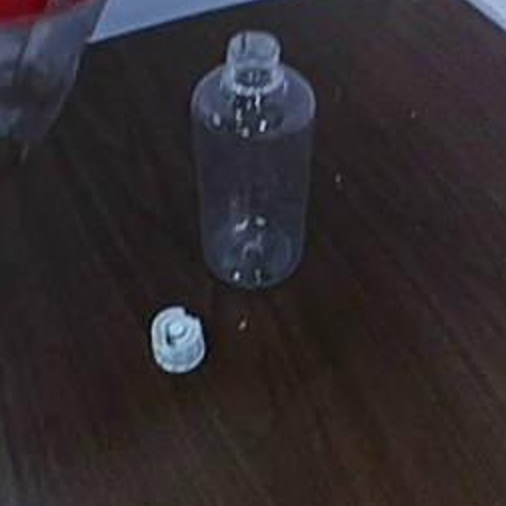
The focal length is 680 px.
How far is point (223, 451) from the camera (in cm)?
39.1
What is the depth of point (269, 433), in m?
0.396
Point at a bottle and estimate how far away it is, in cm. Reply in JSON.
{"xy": [255, 105], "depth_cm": 34.5}
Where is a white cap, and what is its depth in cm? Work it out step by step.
Pixel: (179, 349)
Opposite edges: (172, 307), (183, 372)
Size in the image = sqrt((183 - 172)^2 + (372 - 307)^2) = 66 px
True size ≈ 4.1 cm
Depth = focal length * true size / size in the image = 680 * 4.1 / 66 = 42.2 cm
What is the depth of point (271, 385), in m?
0.414
